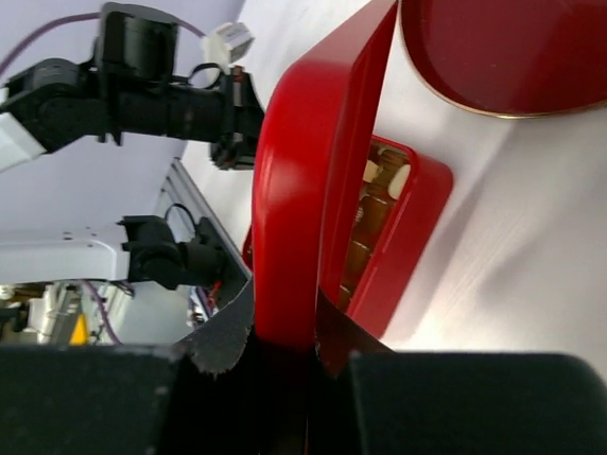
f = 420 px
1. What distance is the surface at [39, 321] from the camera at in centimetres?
127.7 cm
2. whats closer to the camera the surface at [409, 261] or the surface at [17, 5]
the surface at [409, 261]
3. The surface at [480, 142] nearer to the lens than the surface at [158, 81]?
yes
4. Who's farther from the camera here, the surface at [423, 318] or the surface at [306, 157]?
the surface at [423, 318]
